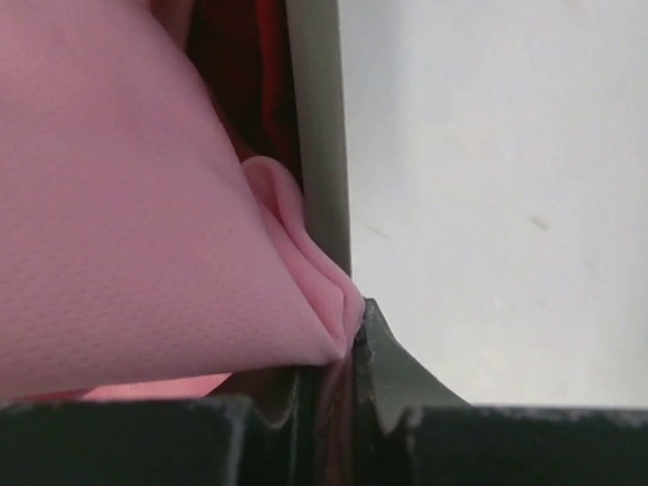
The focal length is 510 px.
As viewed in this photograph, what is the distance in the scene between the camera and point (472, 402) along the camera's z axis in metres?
0.27

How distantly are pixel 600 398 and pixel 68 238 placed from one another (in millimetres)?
292

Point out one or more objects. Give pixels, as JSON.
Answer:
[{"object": "pink t-shirt", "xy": [91, 192]}]

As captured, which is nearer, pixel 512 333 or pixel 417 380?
pixel 417 380

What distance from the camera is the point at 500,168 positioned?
20.1cm

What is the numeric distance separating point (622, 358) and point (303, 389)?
0.24 meters

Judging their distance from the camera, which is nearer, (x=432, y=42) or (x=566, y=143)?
(x=432, y=42)

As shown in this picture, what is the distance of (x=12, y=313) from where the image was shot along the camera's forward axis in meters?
0.07

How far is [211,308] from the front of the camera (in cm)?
8.3

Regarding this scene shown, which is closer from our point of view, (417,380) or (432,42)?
(417,380)

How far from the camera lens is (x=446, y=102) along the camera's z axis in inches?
7.33

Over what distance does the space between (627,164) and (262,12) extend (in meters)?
0.16

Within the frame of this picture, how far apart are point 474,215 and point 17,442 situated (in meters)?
0.20

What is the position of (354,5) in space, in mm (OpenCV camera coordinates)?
(10, -79, 168)

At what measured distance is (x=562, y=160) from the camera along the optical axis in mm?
200

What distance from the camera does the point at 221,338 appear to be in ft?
0.28

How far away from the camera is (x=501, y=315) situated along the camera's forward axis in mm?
240

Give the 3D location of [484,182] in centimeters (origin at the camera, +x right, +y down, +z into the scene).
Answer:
(6.5, -2.4, 20.4)
